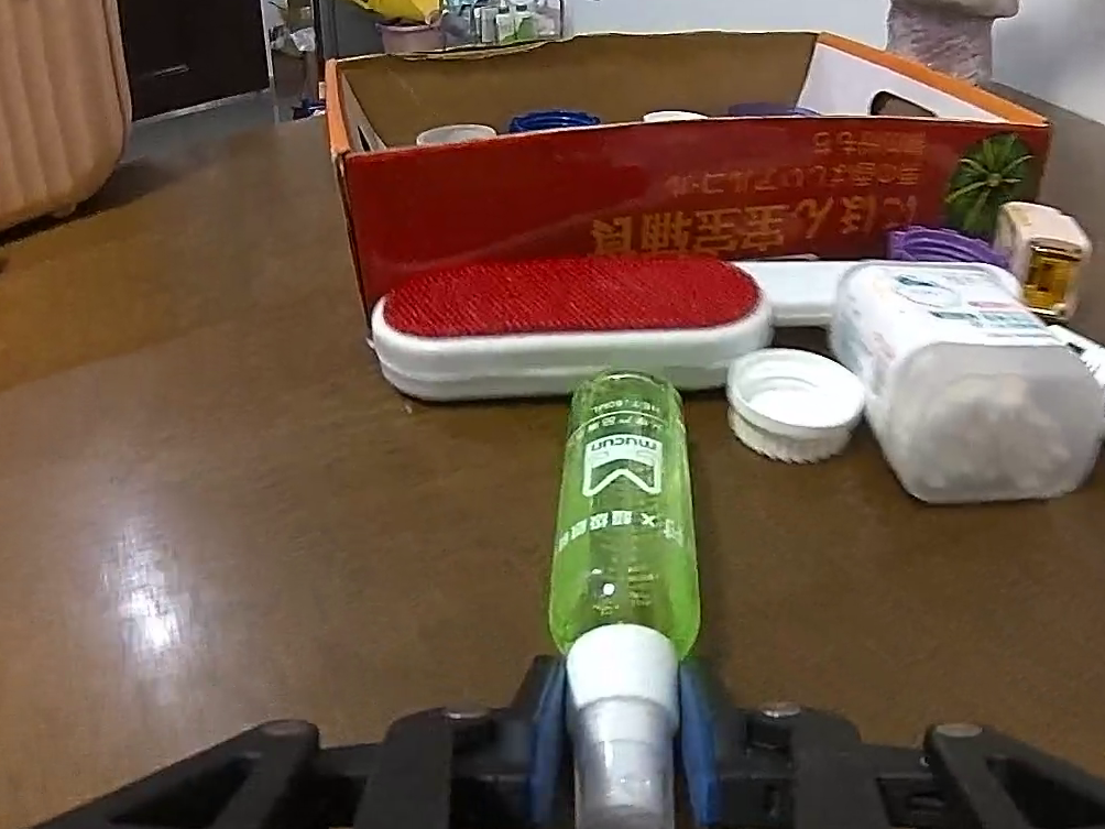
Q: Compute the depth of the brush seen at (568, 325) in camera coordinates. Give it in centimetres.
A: 24.9 cm.
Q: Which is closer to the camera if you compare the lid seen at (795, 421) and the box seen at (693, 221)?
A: The lid.
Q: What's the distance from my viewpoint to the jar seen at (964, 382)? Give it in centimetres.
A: 21.0 cm.
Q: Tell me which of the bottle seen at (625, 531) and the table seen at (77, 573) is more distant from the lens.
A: The table.
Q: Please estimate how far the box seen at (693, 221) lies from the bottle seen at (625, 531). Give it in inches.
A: 7.4 in.
